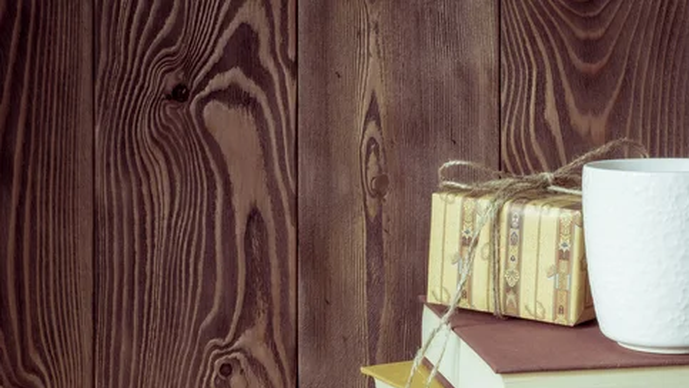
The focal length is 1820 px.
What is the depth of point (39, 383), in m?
1.061
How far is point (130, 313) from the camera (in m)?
1.057
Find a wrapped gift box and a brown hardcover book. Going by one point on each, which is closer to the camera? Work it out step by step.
Wrapped gift box: at (519, 257), depth ≈ 92.8 cm
Brown hardcover book: at (599, 381), depth ≈ 84.1 cm
Compare the depths: 84.1 < 92.8
Closer: brown hardcover book
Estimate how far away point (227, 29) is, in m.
1.036
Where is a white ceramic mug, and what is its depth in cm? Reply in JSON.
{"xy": [682, 247], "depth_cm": 84.6}
